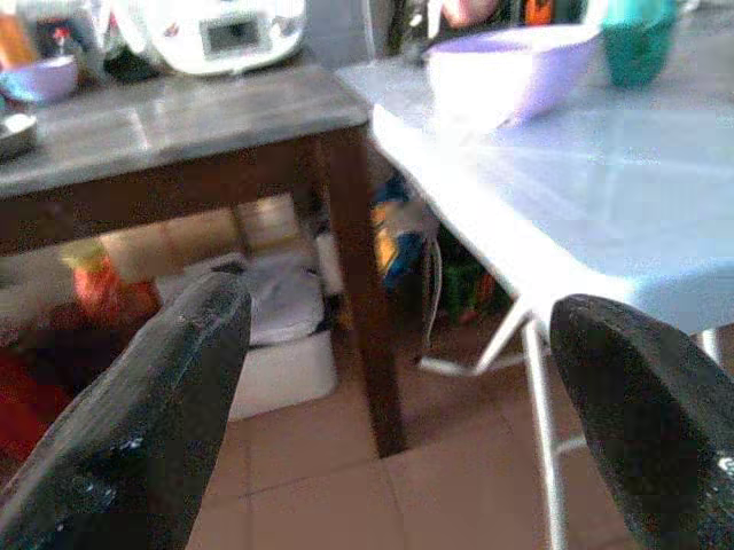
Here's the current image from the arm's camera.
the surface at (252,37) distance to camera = 82cm
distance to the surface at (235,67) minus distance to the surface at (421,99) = 25cm
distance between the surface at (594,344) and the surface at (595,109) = 41cm
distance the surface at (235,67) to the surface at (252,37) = 6cm
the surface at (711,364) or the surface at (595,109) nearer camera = the surface at (711,364)
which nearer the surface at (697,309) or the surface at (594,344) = the surface at (594,344)
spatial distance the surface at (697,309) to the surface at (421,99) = 42cm
